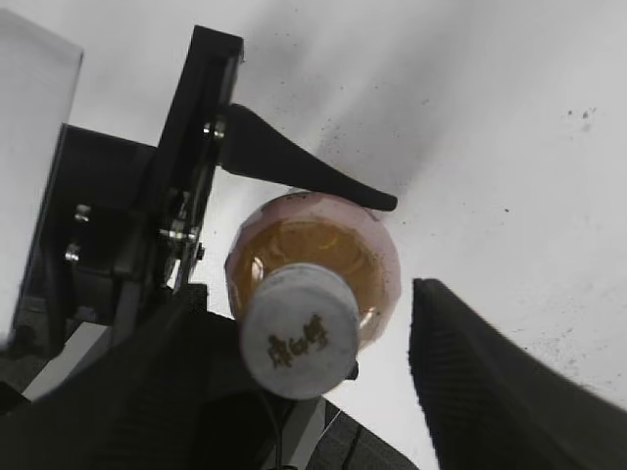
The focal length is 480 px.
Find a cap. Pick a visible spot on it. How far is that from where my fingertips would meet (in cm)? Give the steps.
Where the fingertips would meet: at (311, 317), depth ≈ 12.1 cm
Cap: at (299, 340), depth ≈ 11.1 cm
Ahead = object depth - fingertip depth = 11.1 - 12.1 = -1.0 cm
Right of the fingertips ≈ -0.3 cm
Down from the fingertips ≈ 0.3 cm
Total distance = √(ahead² + right² + down²) = √((-1.0)² + (-0.3)² + 0.3²) = 1.1 cm
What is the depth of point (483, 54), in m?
0.308
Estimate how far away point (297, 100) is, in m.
0.320
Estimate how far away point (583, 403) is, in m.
0.070
